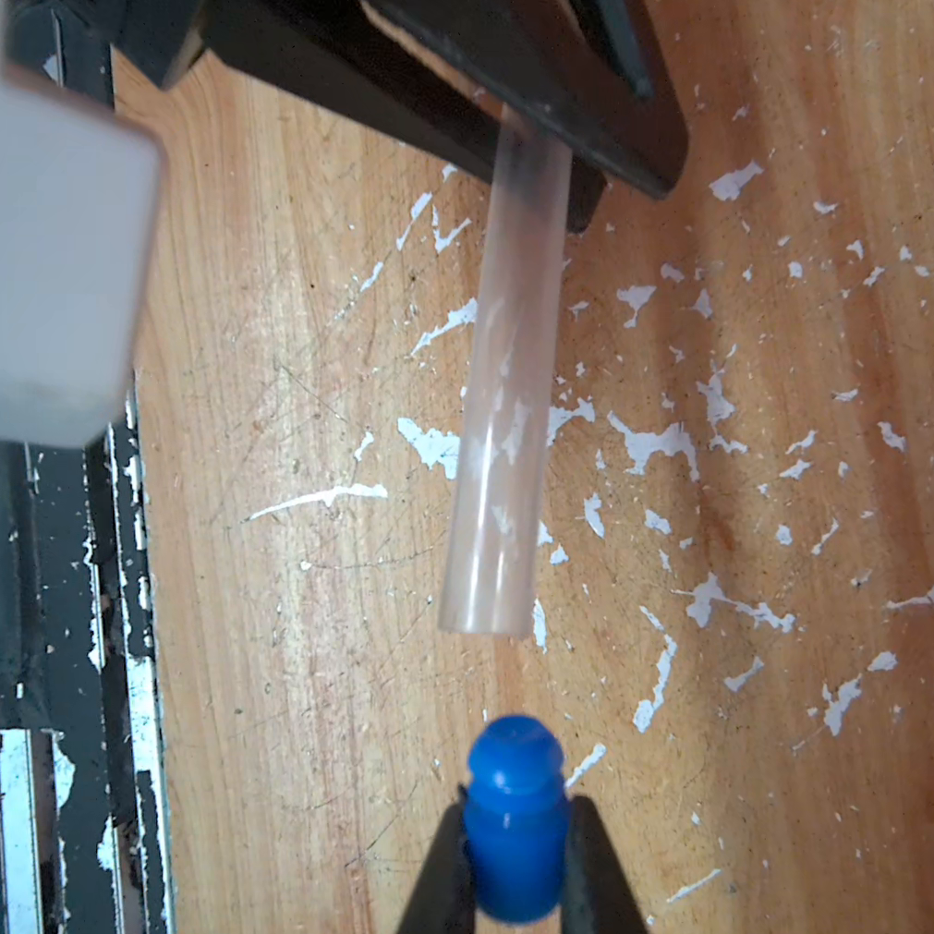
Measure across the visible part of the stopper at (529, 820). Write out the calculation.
Actual span ≈ 1.5 cm
Endpoints: (463, 820), (569, 820)
Span in the image = 569 - 463 = 106 px
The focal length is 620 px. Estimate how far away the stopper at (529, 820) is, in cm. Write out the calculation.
Distance from the camera = focal length * actual span / span in the image = 620 * 1.5 / 106 = 8.8 cm
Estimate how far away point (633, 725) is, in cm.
21.4
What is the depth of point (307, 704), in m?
0.219
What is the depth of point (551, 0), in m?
0.100
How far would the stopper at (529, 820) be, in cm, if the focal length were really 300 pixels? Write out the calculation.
Distance from the camera = focal length * actual span / span in the image = 300 * 1.5 / 106 = 4.2 cm
